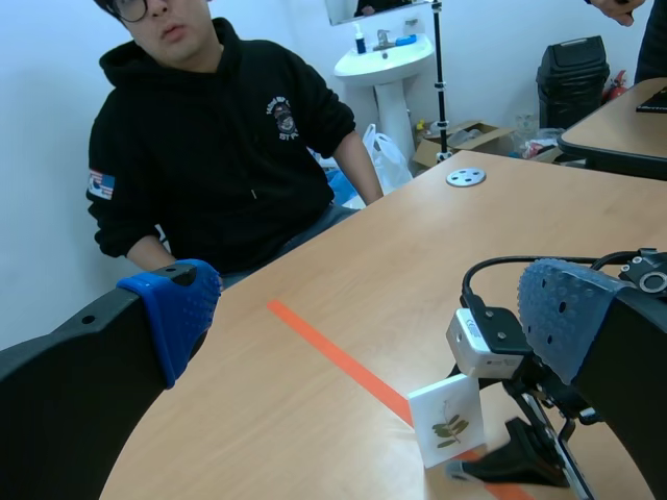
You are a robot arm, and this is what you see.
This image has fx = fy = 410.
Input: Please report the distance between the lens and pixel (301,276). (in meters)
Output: 0.663 m
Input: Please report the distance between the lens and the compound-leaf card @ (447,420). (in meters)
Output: 0.345 m
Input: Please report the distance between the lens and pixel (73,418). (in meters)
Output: 0.071 m
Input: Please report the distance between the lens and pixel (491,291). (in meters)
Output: 0.540 m
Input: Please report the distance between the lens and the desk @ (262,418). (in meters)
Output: 0.451 m
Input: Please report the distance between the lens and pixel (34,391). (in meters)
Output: 0.064 m
